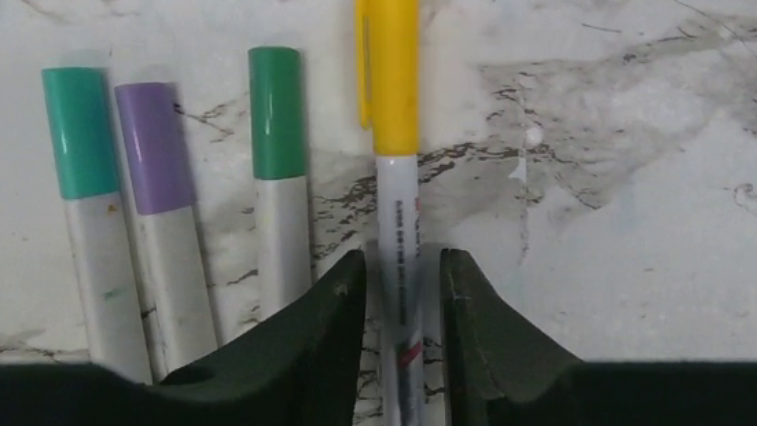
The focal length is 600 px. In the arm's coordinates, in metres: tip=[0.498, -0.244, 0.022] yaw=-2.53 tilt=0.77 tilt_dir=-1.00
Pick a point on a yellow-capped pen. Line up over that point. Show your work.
Yellow-capped pen: at (399, 209)
Spot straight below the gripper: (403, 262)
Gap right in the image ≈ -0.001 m
Gap up in the image ≈ 0.014 m
Image right, in the arm's axes = (cos(yaw), sin(yaw)) = (cos(-2.53), sin(-2.53)) = (-0.819, -0.574)
Image up, in the arm's axes = (-sin(yaw), cos(yaw)) = (0.574, -0.819)
Move = gap right × image right + gap up × image up = -0.001 × (-0.819, -0.574) + 0.014 × (0.574, -0.819) = (0.009, -0.011) m
Target = tip + move = (0.498, -0.244) + (0.009, -0.011) = (0.507, -0.255) m
Distance to move = √(0.009² + (-0.011)²) = 0.014 m
Lined up before the move (within 0.02 m)? 0.014 < 0.02, so yes
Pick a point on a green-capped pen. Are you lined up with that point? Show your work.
Green-capped pen: at (283, 243)
Spot straight below the gripper: (403, 262)
Gap right in the image ≈ -0.029 m
Gap up in the image ≈ 0.006 m
Image right, in the arm's axes = (cos(yaw), sin(yaw)) = (cos(-2.53), sin(-2.53)) = (-0.819, -0.574)
Image up, in the arm's axes = (-sin(yaw), cos(yaw)) = (0.574, -0.819)
Move = gap right × image right + gap up × image up = -0.029 × (-0.819, -0.574) + 0.006 × (0.574, -0.819) = (0.027, 0.012) m
Target = tip + move = (0.498, -0.244) + (0.027, 0.012) = (0.525, -0.232) m
Distance to move = √(0.027² + 0.012²) = 0.030 m
Lined up (within 0.02 m)? 0.030 ≥ 0.02, so no
